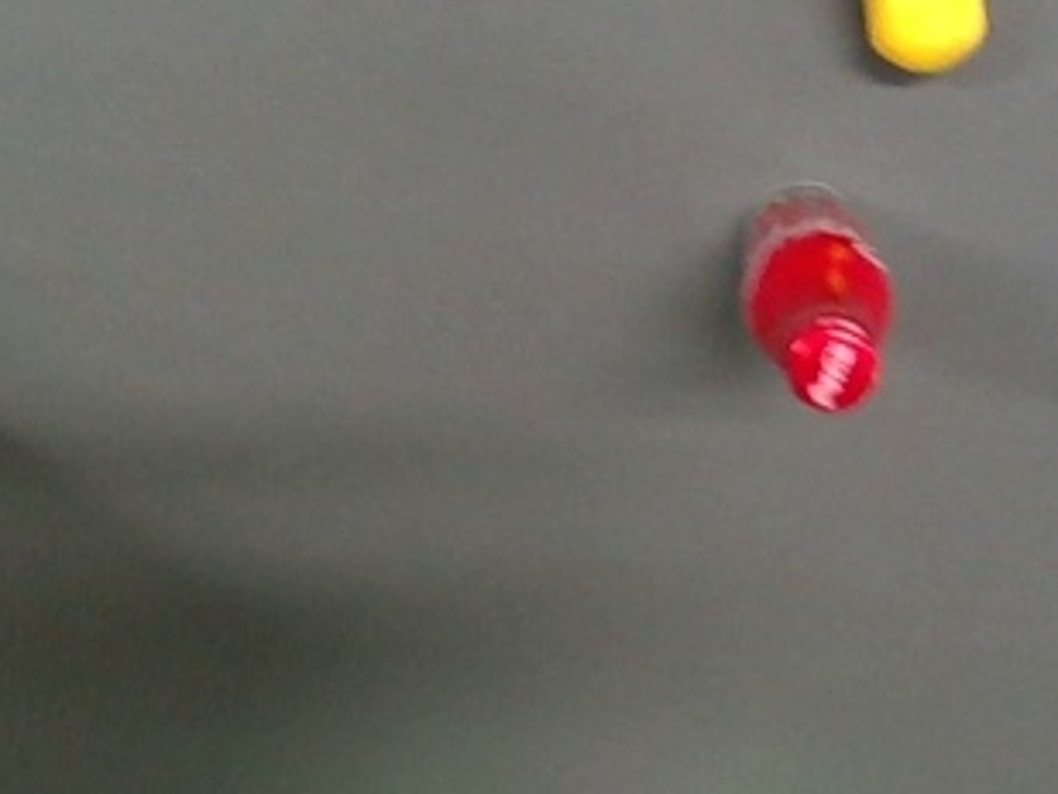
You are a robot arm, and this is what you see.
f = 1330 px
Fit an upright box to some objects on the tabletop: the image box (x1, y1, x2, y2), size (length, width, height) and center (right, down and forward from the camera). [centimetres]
red bottle: [742, 186, 893, 412], [4.6, 4.3, 18.5], [10.0, -4.6, 46.9] cm

